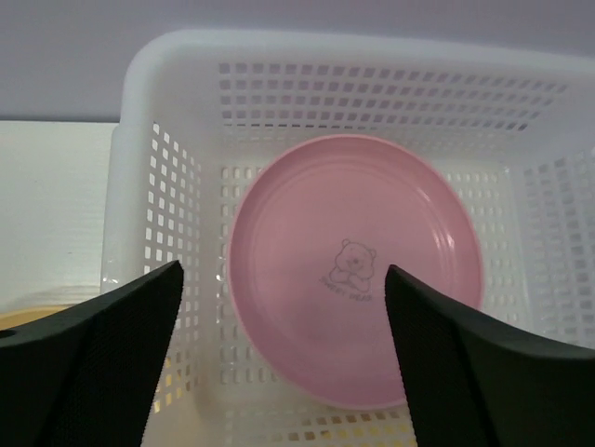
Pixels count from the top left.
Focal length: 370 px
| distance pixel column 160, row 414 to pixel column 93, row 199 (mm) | 172 |
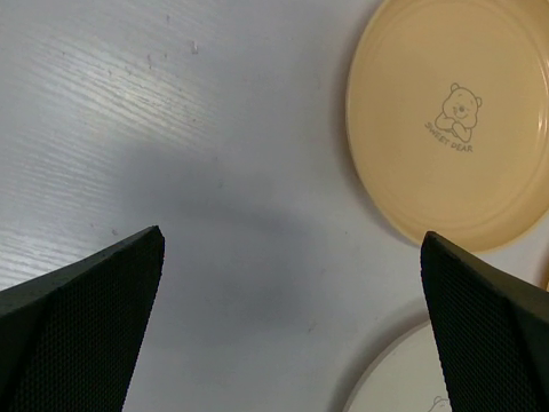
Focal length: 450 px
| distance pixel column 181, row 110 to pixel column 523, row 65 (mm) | 254 |
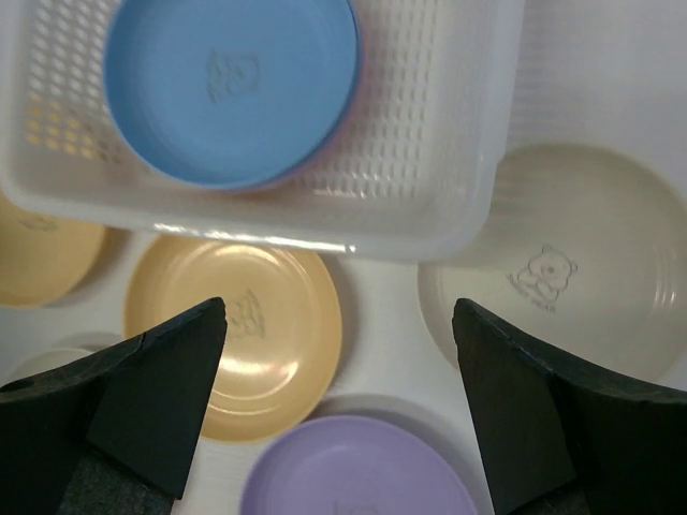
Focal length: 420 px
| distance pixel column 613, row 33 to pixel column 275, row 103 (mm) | 264 |
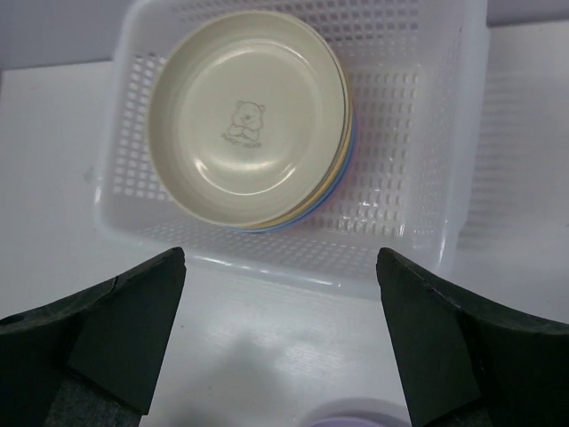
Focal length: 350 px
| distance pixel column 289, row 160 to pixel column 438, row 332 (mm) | 237 |
